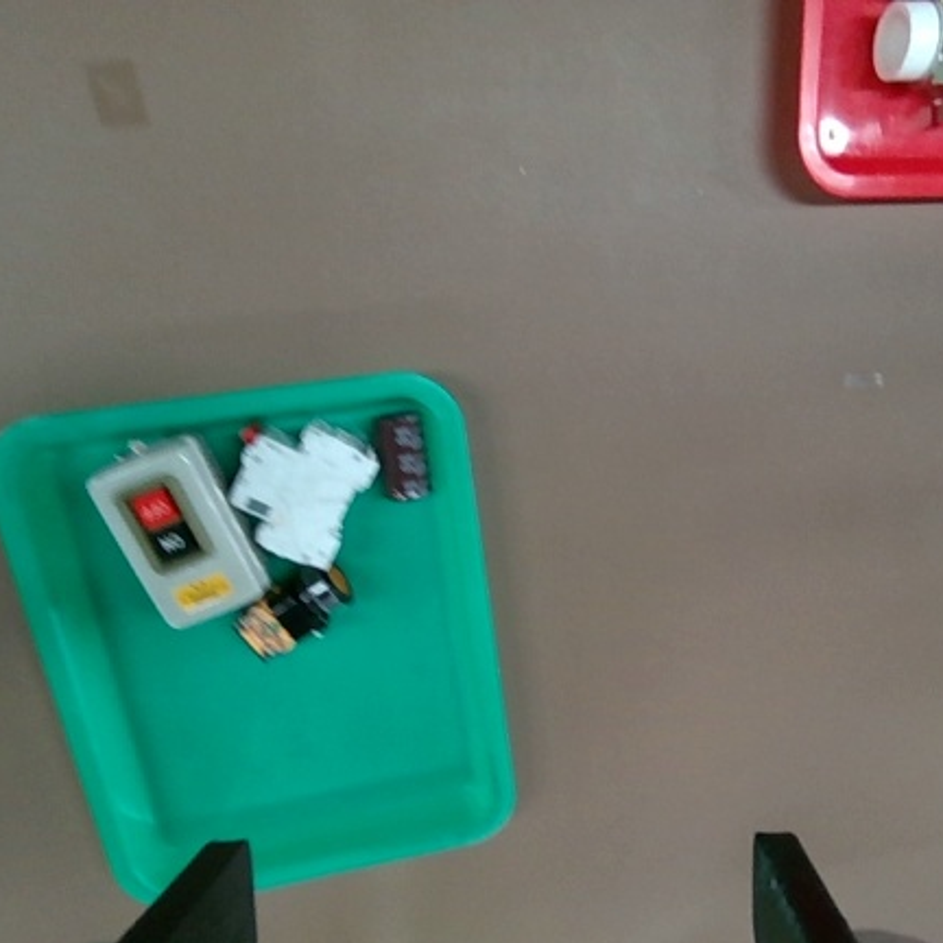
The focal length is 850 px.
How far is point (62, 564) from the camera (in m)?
0.489
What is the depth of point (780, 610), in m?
0.626
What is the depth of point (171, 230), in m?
0.460
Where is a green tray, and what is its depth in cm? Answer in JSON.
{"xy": [352, 751], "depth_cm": 58.4}
